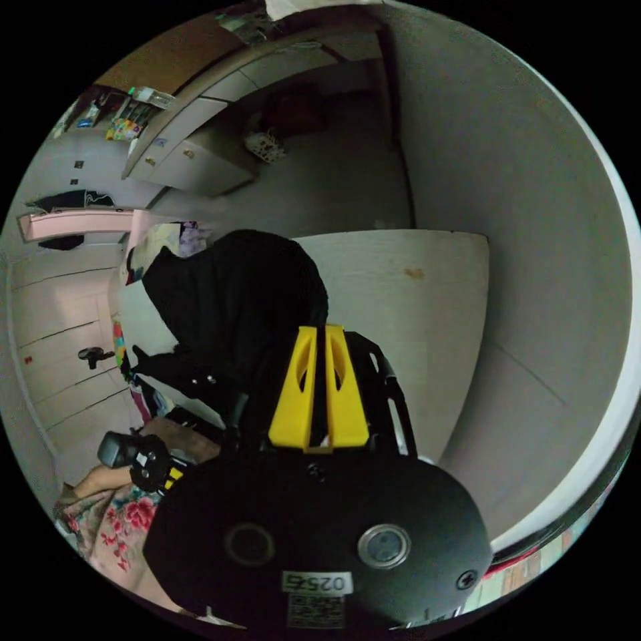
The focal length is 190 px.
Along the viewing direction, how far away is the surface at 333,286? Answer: 26.8 cm, roughly.
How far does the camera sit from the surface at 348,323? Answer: That's 28.0 cm.
